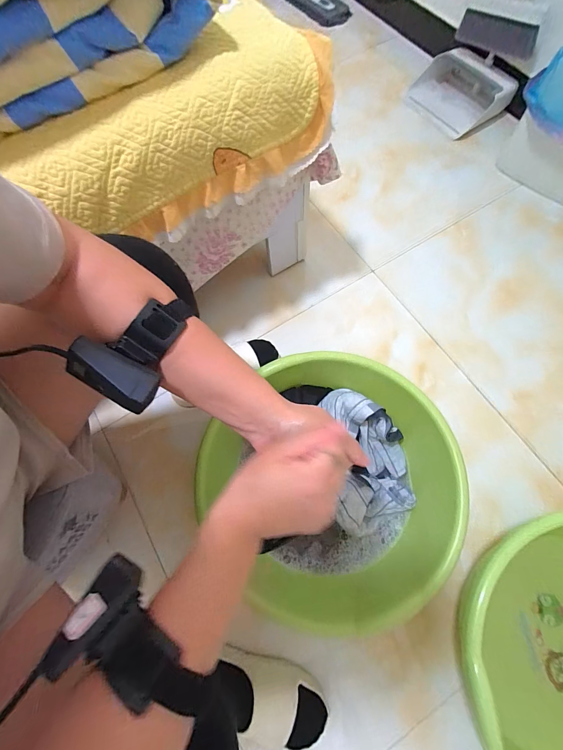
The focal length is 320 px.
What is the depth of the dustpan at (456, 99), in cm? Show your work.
Endpoints: (433, 58), (500, 113)
Real size ≈ 28.2 cm
Apparent size = √((500 − 433)² + (113 − 58)²) = 87 px
Depth = focal length × real size ÷ apparent size = 320 × 28.2 ÷ 87 = 103.7 cm
